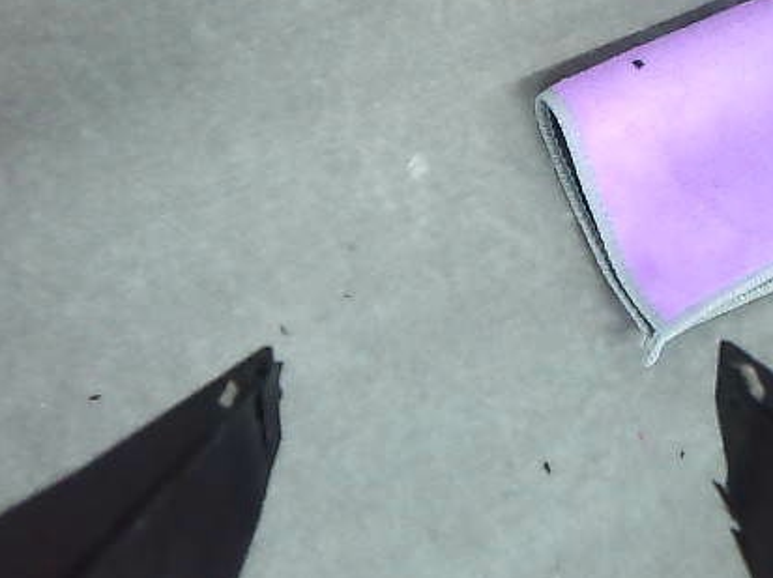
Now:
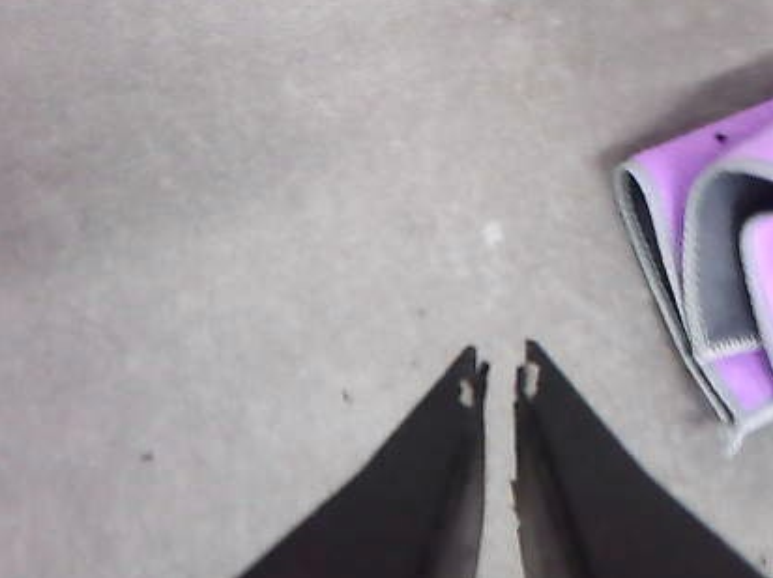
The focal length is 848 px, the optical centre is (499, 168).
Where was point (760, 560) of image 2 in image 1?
[679, 452]
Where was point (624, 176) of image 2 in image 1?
[543, 106]
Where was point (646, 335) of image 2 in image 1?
[570, 255]
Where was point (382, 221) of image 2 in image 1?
[307, 160]
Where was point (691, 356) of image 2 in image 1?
[613, 274]
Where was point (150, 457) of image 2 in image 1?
[97, 396]
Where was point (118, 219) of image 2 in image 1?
[42, 172]
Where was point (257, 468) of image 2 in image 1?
hidden
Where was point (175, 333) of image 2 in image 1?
[109, 280]
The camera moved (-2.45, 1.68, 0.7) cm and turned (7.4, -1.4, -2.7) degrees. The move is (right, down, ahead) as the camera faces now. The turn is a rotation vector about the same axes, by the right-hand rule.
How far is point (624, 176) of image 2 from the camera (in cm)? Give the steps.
Match in image 1: (543, 106)
Lens distortion: small
With the camera's turn undone = (543, 106) rotated by (-7.4, 1.4, 2.7) degrees = (564, 218)
Disparity in x = 564 - 624 = -60 px
Pixels from centre = 564 - 499 = 65 px
Depth = (focal length * move right - pixels from centre * move ahead) / disparity = (848 * (-2.45) - 65 * 0.7) / (-60) = (-2077.6 - 45.5) / (-60) = -2123.1 / (-60) = 35.4 cm
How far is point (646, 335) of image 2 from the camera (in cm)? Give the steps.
Match in image 1: (570, 255)
Lens distortion: small
With the camera's turn undone = (570, 255) rotated by (-7.4, 1.4, 2.7) degrees = (586, 372)
Disparity in x = 586 - 646 = -60 px
Pixels from centre = 586 - 499 = 87 px
Depth = (focal length * move right - pixels from centre * move ahead) / disparity = (848 * (-2.45) - 87 * 0.7) / (-60) = (-2077.6 - 60.9) / (-60) = -2138.5 / (-60) = 35.6 cm
